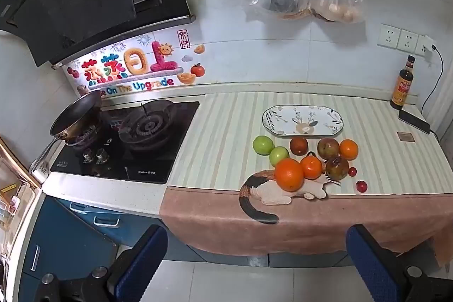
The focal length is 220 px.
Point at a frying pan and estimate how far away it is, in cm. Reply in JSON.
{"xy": [76, 115], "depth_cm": 76.8}
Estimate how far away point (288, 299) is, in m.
1.012
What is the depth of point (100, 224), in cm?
61.2
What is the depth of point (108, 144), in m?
0.737
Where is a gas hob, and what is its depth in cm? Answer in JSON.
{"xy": [127, 141], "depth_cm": 68.1}
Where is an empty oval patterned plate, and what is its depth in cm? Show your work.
Pixel: (302, 121)
Edge pixels: (261, 119), (343, 122)
Size in the image = √((343 - 261)² + (122 - 119)²) = 82 px
Real size ≈ 28.2 cm
Depth = focal length · real size / size in the image = 220 · 28.2 / 82 = 75.7 cm
